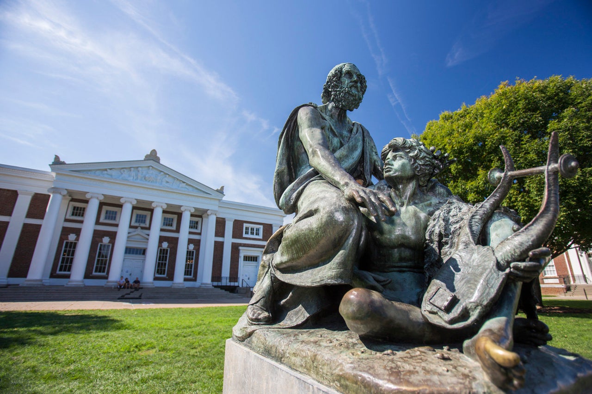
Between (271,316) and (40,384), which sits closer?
(271,316)

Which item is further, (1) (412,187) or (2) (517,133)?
(2) (517,133)

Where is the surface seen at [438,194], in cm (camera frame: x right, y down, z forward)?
(93, -2, 189)

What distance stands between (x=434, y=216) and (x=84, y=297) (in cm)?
2359

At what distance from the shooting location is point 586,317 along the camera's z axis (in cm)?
992

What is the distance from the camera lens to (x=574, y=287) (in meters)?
24.0

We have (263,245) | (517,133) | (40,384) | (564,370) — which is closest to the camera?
(564,370)

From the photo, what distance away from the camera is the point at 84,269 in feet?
76.8

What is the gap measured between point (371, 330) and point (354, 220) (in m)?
0.54

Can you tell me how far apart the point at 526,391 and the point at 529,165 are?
1230cm

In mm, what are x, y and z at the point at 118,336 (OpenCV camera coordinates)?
(-3973, 3124, 6480)

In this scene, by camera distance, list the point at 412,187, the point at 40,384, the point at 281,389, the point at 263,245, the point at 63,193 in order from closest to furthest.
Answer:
1. the point at 281,389
2. the point at 412,187
3. the point at 40,384
4. the point at 63,193
5. the point at 263,245

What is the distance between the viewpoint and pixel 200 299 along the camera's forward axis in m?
22.1

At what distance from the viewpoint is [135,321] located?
9.05 meters

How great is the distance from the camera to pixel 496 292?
1.06 metres

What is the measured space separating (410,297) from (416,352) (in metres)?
0.43

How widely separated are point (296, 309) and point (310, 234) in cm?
58

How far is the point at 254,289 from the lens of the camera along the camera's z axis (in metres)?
2.20

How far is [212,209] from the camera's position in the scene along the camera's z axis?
3112 cm

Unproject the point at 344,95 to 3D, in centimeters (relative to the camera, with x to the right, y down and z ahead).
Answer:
(41, -86, 243)

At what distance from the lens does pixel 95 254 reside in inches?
1056

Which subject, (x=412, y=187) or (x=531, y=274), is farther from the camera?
(x=412, y=187)

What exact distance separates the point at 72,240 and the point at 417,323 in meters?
32.9
